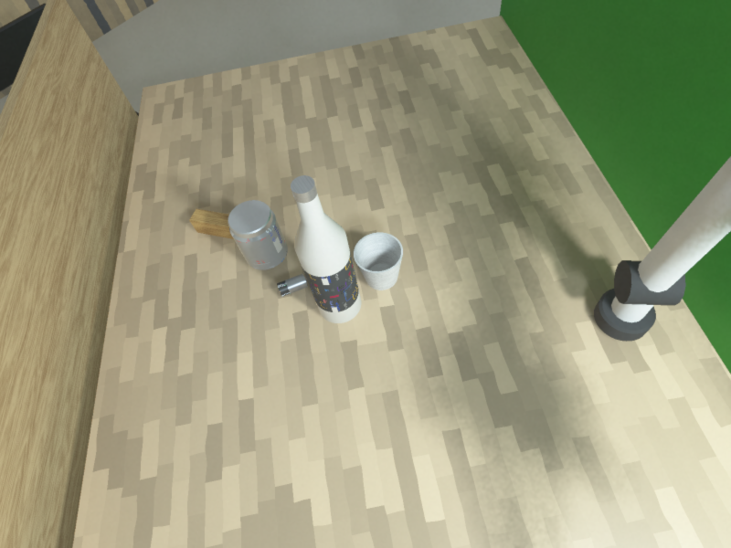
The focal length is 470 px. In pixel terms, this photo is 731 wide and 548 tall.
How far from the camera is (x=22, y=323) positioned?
2.391 ft

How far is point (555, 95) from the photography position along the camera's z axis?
1045 millimetres

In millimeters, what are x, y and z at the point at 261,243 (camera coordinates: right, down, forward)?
(-180, -53, 809)

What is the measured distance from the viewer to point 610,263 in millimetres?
808

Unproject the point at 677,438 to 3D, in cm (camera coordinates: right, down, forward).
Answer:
(43.3, 22.9, 64.8)

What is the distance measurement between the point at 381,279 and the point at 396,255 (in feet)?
0.194

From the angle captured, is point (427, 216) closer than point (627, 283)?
No

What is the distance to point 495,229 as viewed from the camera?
87.3 centimetres

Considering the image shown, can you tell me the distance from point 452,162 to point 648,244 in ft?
1.298

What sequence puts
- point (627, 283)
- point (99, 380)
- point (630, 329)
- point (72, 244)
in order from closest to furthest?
point (627, 283)
point (630, 329)
point (99, 380)
point (72, 244)

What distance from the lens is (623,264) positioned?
66.0 cm

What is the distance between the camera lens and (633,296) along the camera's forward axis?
0.638 metres

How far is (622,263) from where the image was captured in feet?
2.177

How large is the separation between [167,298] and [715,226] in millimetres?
832

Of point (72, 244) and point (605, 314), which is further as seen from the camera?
point (72, 244)

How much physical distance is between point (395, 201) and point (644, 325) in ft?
1.588

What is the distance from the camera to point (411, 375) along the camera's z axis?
737 millimetres

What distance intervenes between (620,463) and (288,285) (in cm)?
57.2

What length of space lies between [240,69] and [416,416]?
101.5 cm

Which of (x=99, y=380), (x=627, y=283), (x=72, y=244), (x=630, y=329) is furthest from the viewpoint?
(x=72, y=244)

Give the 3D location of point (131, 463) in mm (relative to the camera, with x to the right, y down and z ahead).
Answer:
(-356, 288, 710)

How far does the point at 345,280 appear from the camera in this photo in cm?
70.8

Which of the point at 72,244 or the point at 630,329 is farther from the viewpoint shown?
the point at 72,244
